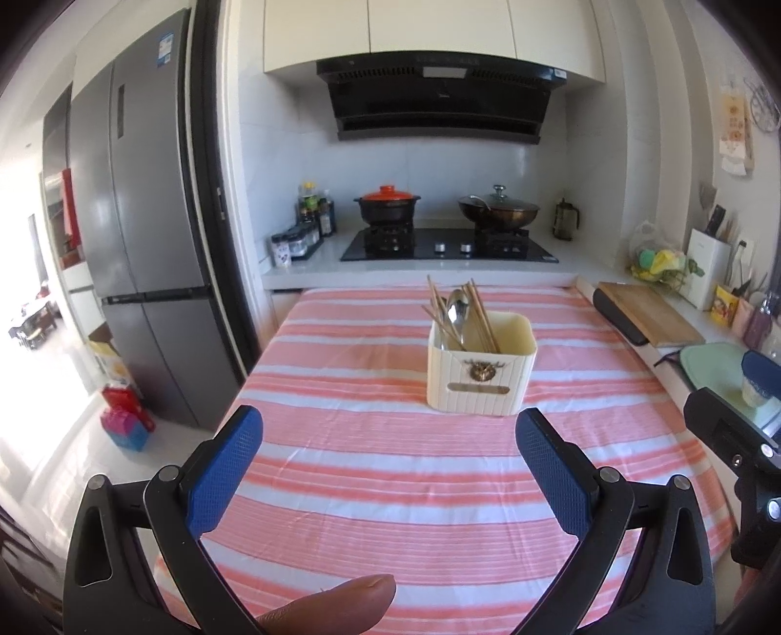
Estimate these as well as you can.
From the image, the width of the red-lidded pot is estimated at 204 mm.
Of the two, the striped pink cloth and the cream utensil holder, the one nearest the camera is the striped pink cloth.
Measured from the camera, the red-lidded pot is 1016 mm away.
